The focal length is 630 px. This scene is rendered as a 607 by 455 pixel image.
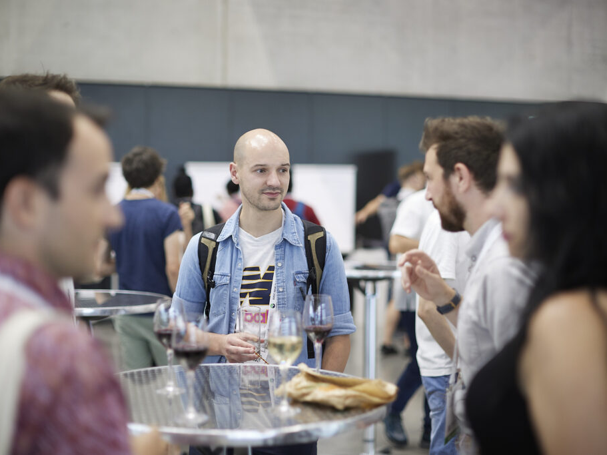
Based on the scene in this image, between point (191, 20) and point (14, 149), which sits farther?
point (191, 20)

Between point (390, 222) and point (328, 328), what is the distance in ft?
18.5

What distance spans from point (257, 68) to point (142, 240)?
594cm

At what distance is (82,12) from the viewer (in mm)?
8966

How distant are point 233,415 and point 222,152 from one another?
7963mm

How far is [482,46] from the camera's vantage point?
10478 millimetres

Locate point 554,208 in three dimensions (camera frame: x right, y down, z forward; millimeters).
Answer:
(446, -33, 1127)

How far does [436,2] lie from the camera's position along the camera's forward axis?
10153 millimetres

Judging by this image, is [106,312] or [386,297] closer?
[106,312]

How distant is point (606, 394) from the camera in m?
1.04

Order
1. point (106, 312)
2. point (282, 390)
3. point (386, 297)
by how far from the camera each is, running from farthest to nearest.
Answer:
point (386, 297), point (106, 312), point (282, 390)

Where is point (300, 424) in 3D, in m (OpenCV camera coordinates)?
(-0.01, 0.47, 1.51)

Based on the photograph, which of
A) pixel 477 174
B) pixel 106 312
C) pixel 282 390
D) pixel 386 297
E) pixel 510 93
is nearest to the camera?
pixel 282 390

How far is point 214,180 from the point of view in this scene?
896 centimetres

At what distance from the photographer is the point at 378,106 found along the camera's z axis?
10007 mm

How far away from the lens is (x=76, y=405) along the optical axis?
778 millimetres

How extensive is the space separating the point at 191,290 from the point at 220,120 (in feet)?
23.3

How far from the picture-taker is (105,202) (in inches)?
38.4

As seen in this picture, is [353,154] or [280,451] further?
[353,154]

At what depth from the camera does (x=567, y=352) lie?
3.41ft

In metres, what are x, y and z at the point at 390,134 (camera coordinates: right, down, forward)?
(1.39, -1.47, 10.07)

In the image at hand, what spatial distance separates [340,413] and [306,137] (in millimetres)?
8306

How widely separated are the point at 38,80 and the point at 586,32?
434 inches
